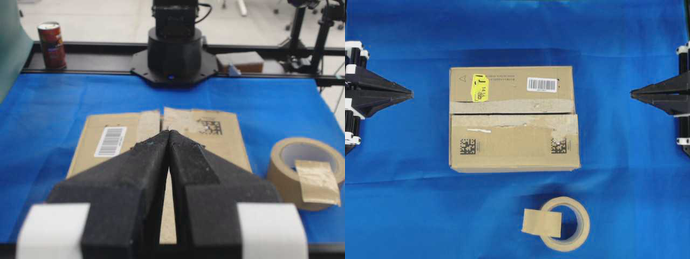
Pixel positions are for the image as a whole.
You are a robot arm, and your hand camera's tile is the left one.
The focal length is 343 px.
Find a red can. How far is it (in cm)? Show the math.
Position in the image: (51, 36)
Edge pixels: (47, 22), (57, 69)
Size in the image = sqrt((57 - 47)**2 + (69 - 22)**2) = 48 px
Actual size ~ 10.5 cm
Depth = focal length * actual size / size in the image = 343 * 10.5 / 48 = 75.0 cm
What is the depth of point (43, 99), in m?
0.671
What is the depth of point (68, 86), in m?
0.717
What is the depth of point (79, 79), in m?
0.748
